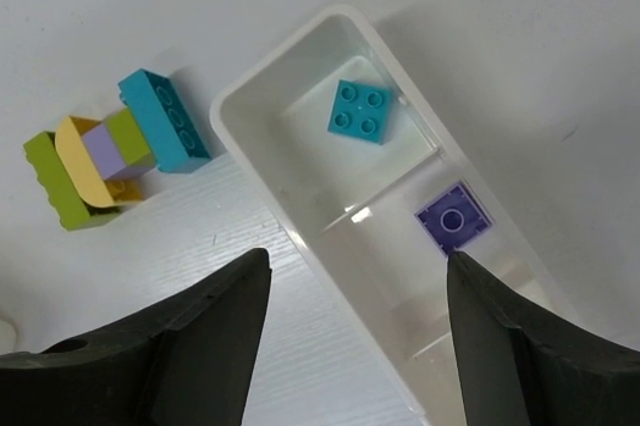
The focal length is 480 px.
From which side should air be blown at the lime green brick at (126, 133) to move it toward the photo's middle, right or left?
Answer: Left
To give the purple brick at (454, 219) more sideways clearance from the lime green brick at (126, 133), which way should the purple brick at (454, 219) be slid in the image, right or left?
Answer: Right
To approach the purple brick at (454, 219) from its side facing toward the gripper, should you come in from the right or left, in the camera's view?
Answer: Left
